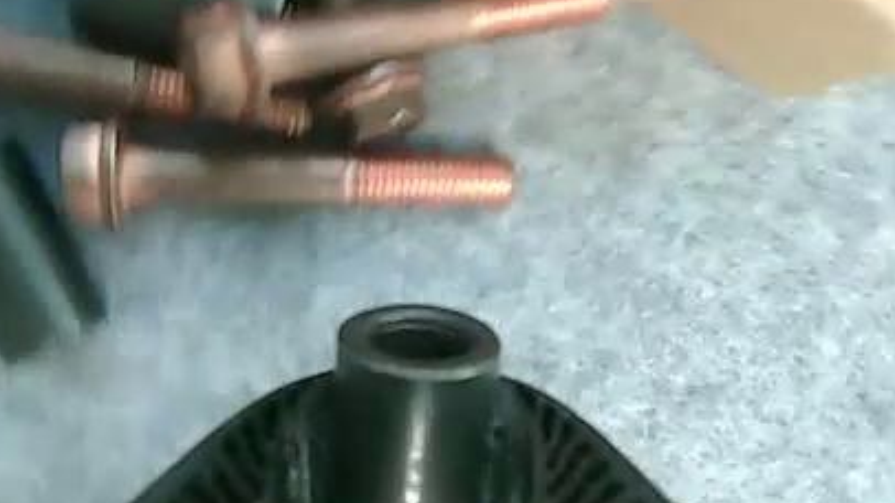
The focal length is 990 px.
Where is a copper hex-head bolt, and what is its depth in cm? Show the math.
Position in the image: (115, 179)
Edge pixels: (63, 178), (435, 156)
Size in the image = √((435 − 63)² + (178 − 156)²) = 373 px
Actual size ≈ 6.0 cm
Distance = focal length × actual size / size in the image = 990 × 6.0 / 373 = 15.9 cm
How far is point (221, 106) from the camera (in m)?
0.15
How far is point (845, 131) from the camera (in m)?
0.19
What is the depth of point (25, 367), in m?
0.17
